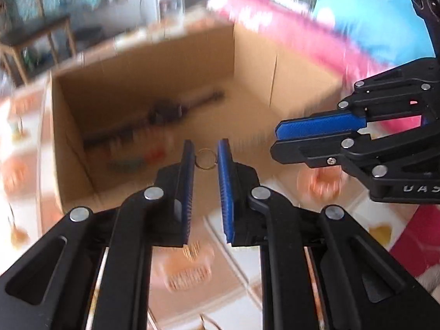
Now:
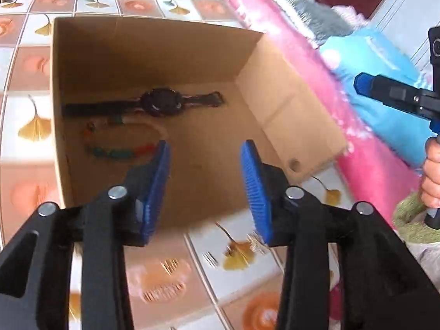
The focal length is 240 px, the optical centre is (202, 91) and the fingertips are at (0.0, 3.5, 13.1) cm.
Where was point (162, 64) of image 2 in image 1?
[159, 83]
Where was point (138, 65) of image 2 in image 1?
[139, 90]
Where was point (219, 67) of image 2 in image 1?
[212, 68]
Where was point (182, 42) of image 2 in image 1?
[168, 59]
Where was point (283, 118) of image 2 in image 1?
[280, 86]
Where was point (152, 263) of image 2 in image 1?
[174, 251]
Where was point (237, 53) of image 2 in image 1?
[224, 50]
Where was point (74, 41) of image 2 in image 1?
[74, 89]
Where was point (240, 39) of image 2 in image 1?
[220, 37]
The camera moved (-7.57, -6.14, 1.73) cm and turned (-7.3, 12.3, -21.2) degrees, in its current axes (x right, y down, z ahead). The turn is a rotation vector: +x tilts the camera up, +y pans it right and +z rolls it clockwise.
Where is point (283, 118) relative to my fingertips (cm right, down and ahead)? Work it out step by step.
Match in image 1: (280, 86)
Lens distortion: small
With the camera's turn undone = (280, 86) rotated by (7.3, -12.3, 21.2) degrees = (229, 75)
Parallax in x = 229 - 283 = -54 px
Pixels from centre = 229 - 202 = 27 px
Depth = (focal length * move right - pixels from centre * move ahead) / parallax = (240 * (-7.57) - 27 * 1.73) / (-54) = (-1816.8 - 46.71) / (-54) = -1863.51 / (-54) = 34.5 cm
Right of the camera: about 12.2 cm
Down from the camera: about 4.1 cm
From the fingertips = (right, down, depth) - fingertips = (12.2, 4.1, 34.5) - (0.0, 3.5, 13.1) = (12.2, 0.6, 21.4) cm
Is that point where the fingertips would close? no
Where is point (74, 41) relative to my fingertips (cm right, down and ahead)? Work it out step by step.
Match in image 1: (74, 89)
Lens distortion: significant, but it mostly cancels in the depth
With the camera's turn undone = (74, 89) rotated by (7.3, -12.3, 21.2) degrees = (13, -9)
Parallax in x = 13 - 74 = -61 px
Pixels from centre = 13 - 202 = -189 px
Depth = (focal length * move right - pixels from centre * move ahead) / parallax = (240 * (-7.57) - (-189) * 1.73) / (-61) = (-1816.8 - (-326.97)) / (-61) = -1489.83 / (-61) = 24.4 cm
Right of the camera: about -14.8 cm
Down from the camera: about -5.8 cm
From the fingertips = (right, down, depth) - fingertips = (-14.8, -5.8, 24.4) - (0.0, 3.5, 13.1) = (-14.8, -9.3, 11.3) cm
Is that point where the fingertips would close? no
